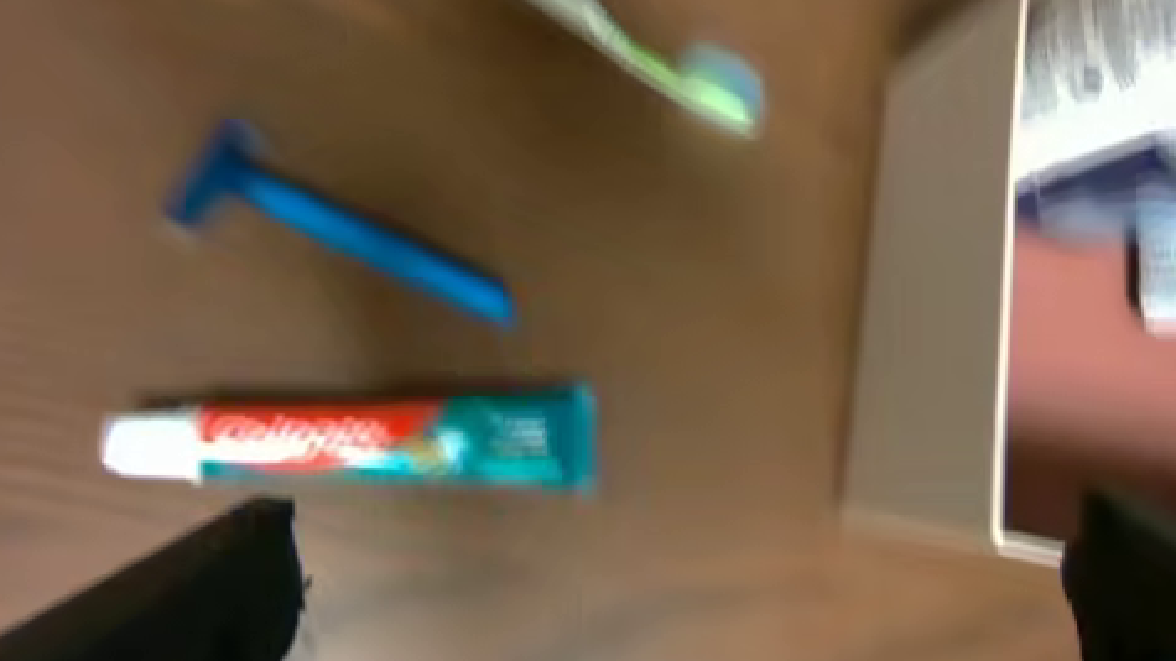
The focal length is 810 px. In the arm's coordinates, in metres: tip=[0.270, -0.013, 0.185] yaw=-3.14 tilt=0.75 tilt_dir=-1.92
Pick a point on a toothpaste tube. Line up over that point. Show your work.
Toothpaste tube: pixel (516, 436)
Where the gripper would land: (489, 476)
Gap right in the image ≈ 0.008 m
Gap up in the image ≈ 0.013 m
Image right, in the arm's axes = (cos(yaw), sin(yaw)) = (cos(-3.14), sin(-3.14)) = (-1.000, -0.002)
Image up, in the arm's axes = (-sin(yaw), cos(yaw)) = (0.002, -1.000)
Move = gap right · image right + gap up · image up = 0.008 · (-1.000, -0.002) + 0.013 · (0.002, -1.000) = (-0.008, -0.013) m
Goal = tip + move = (0.270, -0.013) + (-0.008, -0.013) = (0.262, -0.026) m
Distance to move = √((-0.008)² + (-0.013)²) = 0.015 m
Lined up to begin with (within 0.02 m)? 0.015 < 0.02, so yes
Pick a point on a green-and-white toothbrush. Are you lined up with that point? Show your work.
Green-and-white toothbrush: pixel (714, 82)
Where the gripper would land: (489, 476)
Gap right in the image ≈ 0.076 m
Gap up in the image ≈ 0.149 m
Image right, in the arm's axes = (cos(yaw), sin(yaw)) = (cos(-3.14), sin(-3.14)) = (-1.000, -0.002)
Image up, in the arm's axes = (-sin(yaw), cos(yaw)) = (0.002, -1.000)
Move = gap right · image right + gap up · image up = 0.076 · (-1.000, -0.002) + 0.149 · (0.002, -1.000) = (-0.076, -0.149) m
Goal = tip + move = (0.270, -0.013) + (-0.076, -0.149) = (0.194, -0.162) m
Distance to move = √((-0.076)² + (-0.149)²) = 0.167 m
Lined up (within 0.02 m)? 0.167 ≥ 0.02, so no
